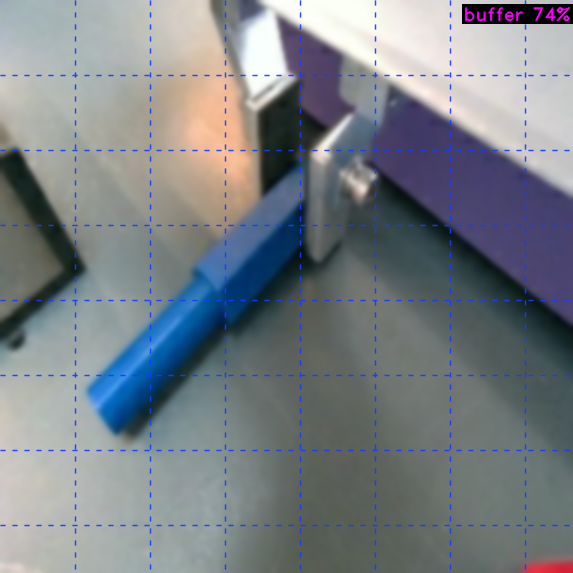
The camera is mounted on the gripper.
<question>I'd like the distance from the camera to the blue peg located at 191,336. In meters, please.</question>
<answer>It's roughly 0.122 m from the lens.</answer>
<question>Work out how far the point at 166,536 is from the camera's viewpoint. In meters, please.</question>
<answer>I'd say 0.105 m.</answer>
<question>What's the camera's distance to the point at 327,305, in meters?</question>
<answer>About 0.139 m.</answer>
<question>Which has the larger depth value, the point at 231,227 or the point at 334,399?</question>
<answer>Probably the point at 231,227.</answer>
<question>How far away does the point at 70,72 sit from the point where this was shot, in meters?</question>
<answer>Estimated at 0.199 m.</answer>
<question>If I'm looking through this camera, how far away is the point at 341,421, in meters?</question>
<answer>Approximately 0.120 m.</answer>
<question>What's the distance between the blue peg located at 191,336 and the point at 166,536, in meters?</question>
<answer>0.047 m</answer>
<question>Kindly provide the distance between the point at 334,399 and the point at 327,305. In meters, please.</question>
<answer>~0.029 m</answer>
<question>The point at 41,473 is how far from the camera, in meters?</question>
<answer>It's 0.111 m away.</answer>
